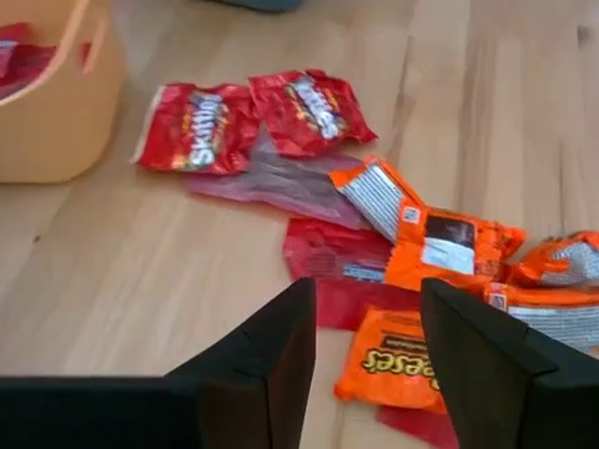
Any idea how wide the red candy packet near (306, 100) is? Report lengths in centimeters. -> 6.7cm
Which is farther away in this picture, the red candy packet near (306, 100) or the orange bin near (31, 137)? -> The red candy packet
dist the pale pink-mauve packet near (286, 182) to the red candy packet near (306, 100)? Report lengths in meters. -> 0.064m
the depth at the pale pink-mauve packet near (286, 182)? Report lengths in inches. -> 9.9in
